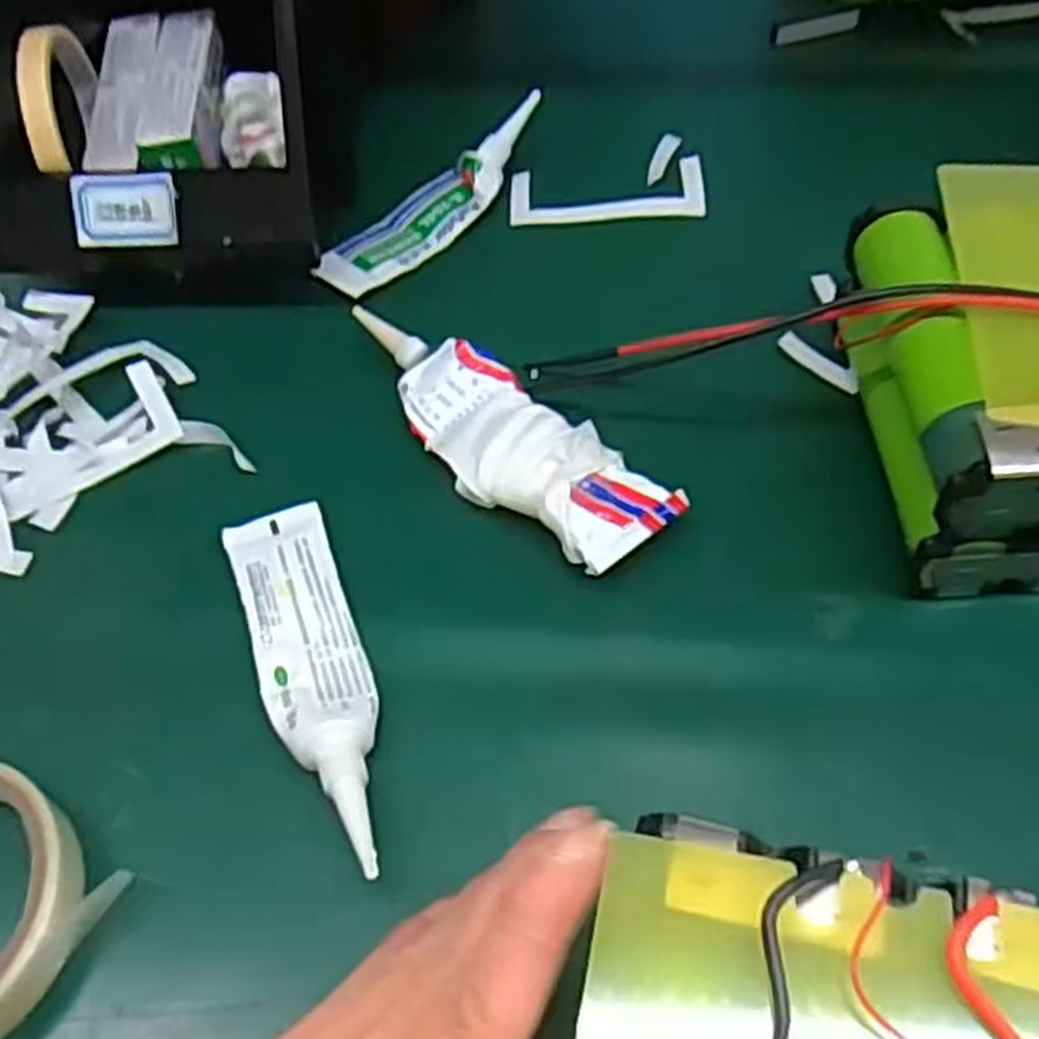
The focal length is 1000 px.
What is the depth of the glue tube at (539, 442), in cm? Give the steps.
Endpoints: (352, 310), (673, 521)
Real size ≈ 15.7 cm
Size in pixels = √((673 − 352)² + (521 − 310)²) = 384 px
Distance from the camera = focal length × real size ÷ size in pixels = 1000 × 15.7 ÷ 384 = 40.9 cm
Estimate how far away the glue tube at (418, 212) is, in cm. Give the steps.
Endpoints: (313, 275), (541, 96)
Real size ≈ 14.6 cm
Size in pixels = √((541 − 313)² + (275 − 96)²) = 290 px
Distance from the camera = focal length × real size ÷ size in pixels = 1000 × 14.6 ÷ 290 = 50.3 cm
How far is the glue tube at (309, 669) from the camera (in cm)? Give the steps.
Endpoints: (263, 516), (379, 876)
Real size ≈ 13.3 cm
Size in pixels = √((379 − 263)² + (876 − 516)²) = 378 px
Distance from the camera = focal length × real size ÷ size in pixels = 1000 × 13.3 ÷ 378 = 35.2 cm
